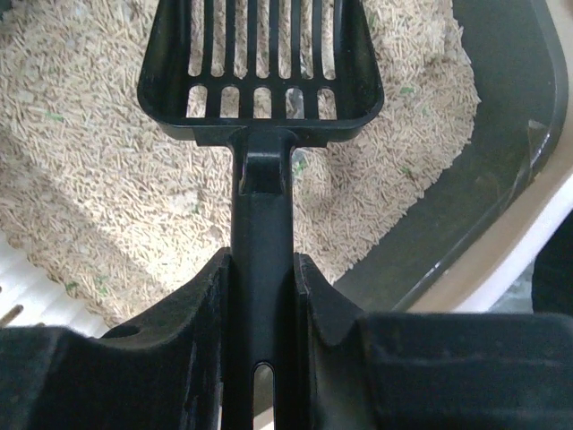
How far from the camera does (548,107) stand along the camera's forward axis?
0.211 metres

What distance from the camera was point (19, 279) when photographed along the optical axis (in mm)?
167

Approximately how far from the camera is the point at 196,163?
223 mm

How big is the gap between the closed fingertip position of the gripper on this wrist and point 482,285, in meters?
0.087

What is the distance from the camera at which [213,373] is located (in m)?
0.098

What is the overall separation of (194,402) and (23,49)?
0.200 meters

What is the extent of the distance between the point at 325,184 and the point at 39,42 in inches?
6.72

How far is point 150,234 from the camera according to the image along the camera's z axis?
0.223m

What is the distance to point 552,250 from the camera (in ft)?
0.964

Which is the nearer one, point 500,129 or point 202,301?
point 202,301

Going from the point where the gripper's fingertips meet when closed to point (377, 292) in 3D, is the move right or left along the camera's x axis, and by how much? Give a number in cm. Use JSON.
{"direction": "right", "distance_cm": 5.8}

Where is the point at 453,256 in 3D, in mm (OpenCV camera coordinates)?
(86, 22, 201)

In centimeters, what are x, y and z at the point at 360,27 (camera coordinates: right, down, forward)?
(3.3, -8.5, 17.5)

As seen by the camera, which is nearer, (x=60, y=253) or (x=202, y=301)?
(x=202, y=301)

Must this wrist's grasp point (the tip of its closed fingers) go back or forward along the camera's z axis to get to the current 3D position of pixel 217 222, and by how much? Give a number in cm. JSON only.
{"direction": "forward", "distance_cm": 8.2}

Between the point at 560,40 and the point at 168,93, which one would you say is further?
the point at 560,40

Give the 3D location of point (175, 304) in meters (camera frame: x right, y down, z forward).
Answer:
(-0.027, 0.022, 0.095)

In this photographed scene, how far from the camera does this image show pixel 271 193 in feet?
0.434

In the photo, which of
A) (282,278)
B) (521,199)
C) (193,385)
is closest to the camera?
(193,385)

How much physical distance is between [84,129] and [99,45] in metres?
0.044

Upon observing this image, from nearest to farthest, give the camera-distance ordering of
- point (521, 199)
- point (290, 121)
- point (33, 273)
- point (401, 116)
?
point (290, 121), point (33, 273), point (521, 199), point (401, 116)

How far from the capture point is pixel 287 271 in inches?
4.88

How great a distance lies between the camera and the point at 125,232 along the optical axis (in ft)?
0.721

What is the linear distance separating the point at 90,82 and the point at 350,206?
0.529ft

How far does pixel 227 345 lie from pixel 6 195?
164 mm

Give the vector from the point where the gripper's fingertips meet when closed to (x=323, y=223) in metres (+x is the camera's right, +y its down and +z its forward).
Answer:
(0.030, -0.013, 0.095)

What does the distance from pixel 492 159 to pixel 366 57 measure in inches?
4.59
